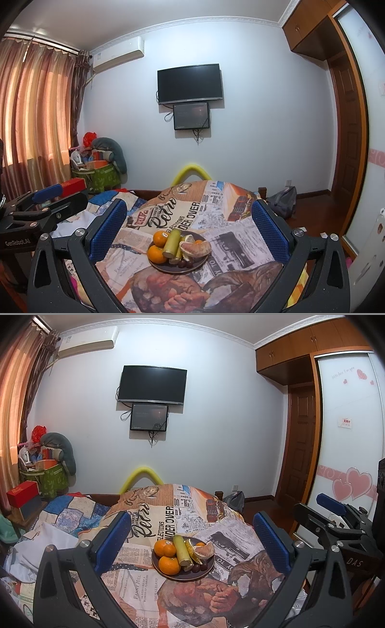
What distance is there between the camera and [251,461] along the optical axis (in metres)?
2.058

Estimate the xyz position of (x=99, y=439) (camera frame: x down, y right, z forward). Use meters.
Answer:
(-0.348, -1.036, 1.385)

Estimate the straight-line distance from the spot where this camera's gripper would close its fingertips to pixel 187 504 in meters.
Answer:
0.703

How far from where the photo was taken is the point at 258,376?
174.1cm

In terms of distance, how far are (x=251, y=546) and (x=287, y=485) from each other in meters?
2.021

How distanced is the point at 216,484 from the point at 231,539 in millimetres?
1453

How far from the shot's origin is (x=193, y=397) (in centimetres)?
158.2

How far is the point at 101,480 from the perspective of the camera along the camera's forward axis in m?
1.496

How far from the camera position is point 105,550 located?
6.4cm

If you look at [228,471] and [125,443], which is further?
[228,471]

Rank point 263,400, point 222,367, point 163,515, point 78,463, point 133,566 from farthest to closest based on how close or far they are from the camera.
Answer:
point 263,400 > point 222,367 > point 78,463 > point 163,515 > point 133,566

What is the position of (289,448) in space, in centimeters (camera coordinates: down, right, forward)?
(-35.2, 154.3, 199.6)

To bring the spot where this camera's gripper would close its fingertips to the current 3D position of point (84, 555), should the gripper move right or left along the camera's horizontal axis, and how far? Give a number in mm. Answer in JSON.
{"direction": "left", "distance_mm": 54}

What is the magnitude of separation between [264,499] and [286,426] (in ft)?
4.314

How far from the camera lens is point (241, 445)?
193.4 cm

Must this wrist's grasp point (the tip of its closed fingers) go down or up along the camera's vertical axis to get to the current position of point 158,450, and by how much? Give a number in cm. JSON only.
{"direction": "up", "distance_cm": 25.5}

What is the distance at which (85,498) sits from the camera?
35.41 inches

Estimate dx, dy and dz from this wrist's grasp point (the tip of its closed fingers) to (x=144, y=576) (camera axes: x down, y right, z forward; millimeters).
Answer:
(250, -129, 175)

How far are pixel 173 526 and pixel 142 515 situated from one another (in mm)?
153

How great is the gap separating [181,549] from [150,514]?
1.177 ft

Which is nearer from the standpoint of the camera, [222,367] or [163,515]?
[163,515]

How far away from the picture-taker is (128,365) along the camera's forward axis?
120.1 centimetres

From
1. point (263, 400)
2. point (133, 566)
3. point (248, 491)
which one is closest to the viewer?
point (133, 566)

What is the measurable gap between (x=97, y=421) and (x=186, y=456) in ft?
3.720

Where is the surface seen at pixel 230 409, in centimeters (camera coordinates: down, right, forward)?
(-78.3, 48.3, 175.0)

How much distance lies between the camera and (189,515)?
0.721 meters

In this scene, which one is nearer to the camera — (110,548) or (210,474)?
(110,548)
